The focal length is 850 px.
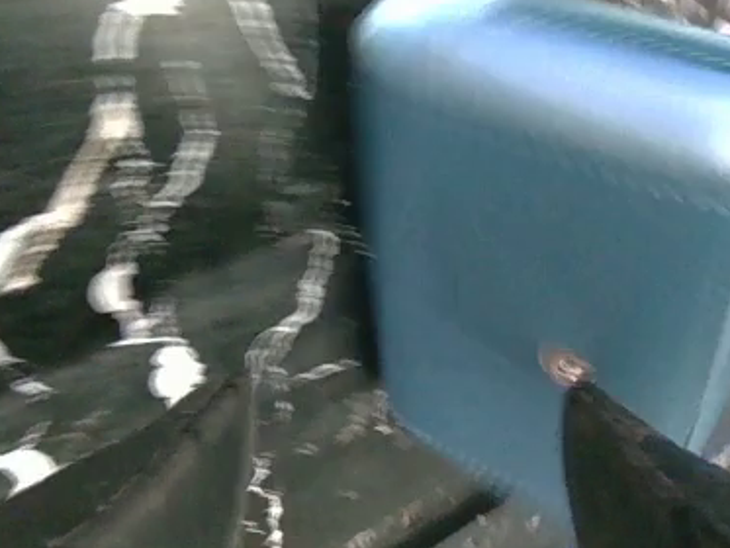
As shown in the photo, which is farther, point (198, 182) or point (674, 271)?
point (198, 182)

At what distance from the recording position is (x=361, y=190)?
17.6 cm

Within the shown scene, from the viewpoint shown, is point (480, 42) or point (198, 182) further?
point (198, 182)

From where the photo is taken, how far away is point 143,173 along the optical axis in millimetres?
145

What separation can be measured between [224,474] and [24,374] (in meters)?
0.049

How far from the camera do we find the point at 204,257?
0.531 feet

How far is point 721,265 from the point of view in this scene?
0.399 feet

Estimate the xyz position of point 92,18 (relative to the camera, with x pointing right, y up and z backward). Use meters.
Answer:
(-0.040, 0.037, -0.128)

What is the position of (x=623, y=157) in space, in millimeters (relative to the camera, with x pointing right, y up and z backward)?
(38, 17, -121)

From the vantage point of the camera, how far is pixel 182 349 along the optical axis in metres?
0.171

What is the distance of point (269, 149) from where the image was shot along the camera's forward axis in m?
0.157

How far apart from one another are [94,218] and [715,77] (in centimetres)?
10.1

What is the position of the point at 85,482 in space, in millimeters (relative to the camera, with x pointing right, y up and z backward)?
(-31, -24, -97)

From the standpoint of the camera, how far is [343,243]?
18.0cm

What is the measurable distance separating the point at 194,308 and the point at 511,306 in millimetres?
61

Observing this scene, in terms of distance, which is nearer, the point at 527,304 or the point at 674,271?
the point at 674,271

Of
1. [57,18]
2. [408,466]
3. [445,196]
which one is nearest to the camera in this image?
[57,18]

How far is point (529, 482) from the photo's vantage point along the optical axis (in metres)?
0.184

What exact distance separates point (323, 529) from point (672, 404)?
0.121 m

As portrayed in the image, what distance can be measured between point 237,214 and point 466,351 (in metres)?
0.052

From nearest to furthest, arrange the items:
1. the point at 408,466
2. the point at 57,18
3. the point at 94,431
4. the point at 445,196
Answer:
the point at 57,18, the point at 445,196, the point at 94,431, the point at 408,466

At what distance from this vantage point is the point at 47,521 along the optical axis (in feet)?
0.277
